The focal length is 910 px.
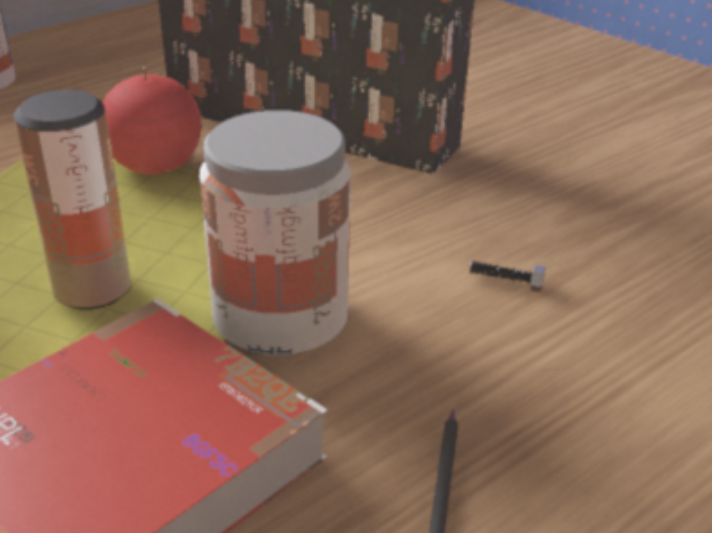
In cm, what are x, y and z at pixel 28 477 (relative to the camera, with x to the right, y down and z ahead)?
(-15.6, 10.0, 41.8)

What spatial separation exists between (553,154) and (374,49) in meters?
0.183

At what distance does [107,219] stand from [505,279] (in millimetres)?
265

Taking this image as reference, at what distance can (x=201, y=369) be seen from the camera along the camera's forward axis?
0.487 metres

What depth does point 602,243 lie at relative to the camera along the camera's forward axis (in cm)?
67.0

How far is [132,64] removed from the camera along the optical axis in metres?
0.949

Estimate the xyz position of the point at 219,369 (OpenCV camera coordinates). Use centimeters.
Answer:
(-7.4, 5.6, 48.7)

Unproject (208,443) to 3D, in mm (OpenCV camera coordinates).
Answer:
(-73, 87, 440)

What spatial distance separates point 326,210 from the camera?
50.4cm

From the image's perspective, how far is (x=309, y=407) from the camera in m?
0.464

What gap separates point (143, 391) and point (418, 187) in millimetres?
336

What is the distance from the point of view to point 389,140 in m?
0.756

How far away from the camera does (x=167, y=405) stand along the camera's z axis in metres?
0.462

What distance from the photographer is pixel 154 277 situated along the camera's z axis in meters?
0.621

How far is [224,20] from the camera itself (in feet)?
2.539
